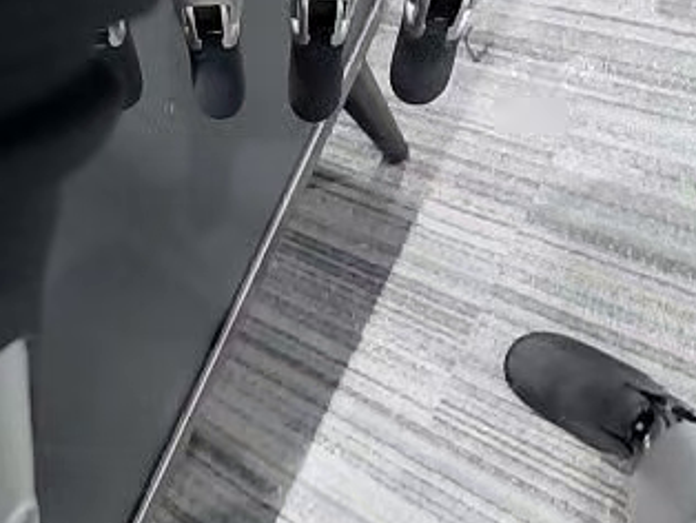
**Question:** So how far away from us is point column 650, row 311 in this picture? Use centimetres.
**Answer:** ~58.9 centimetres.

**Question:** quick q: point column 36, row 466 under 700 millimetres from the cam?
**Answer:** Yes.

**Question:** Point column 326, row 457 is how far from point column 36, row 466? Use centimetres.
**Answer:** ~35.5 centimetres.

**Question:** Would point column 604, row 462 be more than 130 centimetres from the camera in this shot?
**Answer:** No.

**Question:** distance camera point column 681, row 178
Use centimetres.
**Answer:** ~60.6 centimetres.

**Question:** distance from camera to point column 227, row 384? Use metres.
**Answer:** ~0.684 metres.

